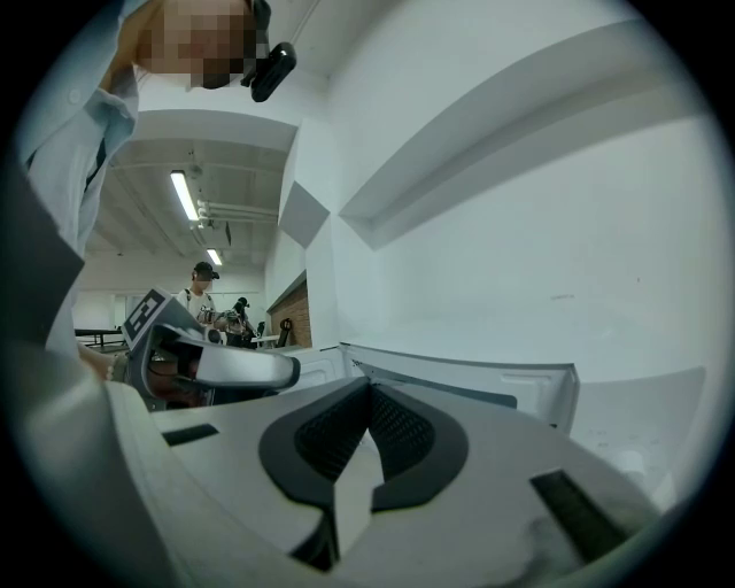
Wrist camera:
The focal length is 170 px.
Is the spot at pixel (260, 306) located more distant from the camera compared to the spot at pixel (436, 246)? yes
How far is the spot at pixel (498, 379) from where the picture was taken? A rough figure will do. about 12 centimetres
Looking at this photo, what's the depth of the spot at pixel (287, 248)? A rough figure will do. about 169 centimetres
Estimate depth: the spot at pixel (504, 387). A rough figure will do. about 11 centimetres
What is the distance between the camera and the spot at pixel (308, 183)? A rough figure will do. about 60 centimetres
The spot at pixel (372, 148): less than 20 centimetres from camera? no
The spot at pixel (504, 387) to the spot at pixel (308, 183), how far? A rough figure will do. about 79 centimetres
